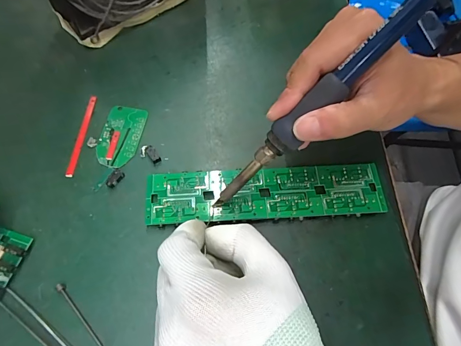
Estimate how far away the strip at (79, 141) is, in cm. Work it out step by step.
Opposite edges: (95, 95), (68, 177)
Actual size ≈ 7.4 cm
Size in the image = sqrt((95 - 68)^2 + (177 - 95)^2) = 86 px
Focal length ≈ 340 px
Distance = focal length * actual size / size in the image = 340 * 7.4 / 86 = 29.3 cm
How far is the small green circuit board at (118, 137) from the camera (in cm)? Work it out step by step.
Opposite edges: (130, 107), (110, 168)
Actual size ≈ 5.5 cm
Size in the image = sqrt((130 - 110)^2 + (168 - 107)^2) = 64 px
Distance = focal length * actual size / size in the image = 340 * 5.5 / 64 = 29.2 cm
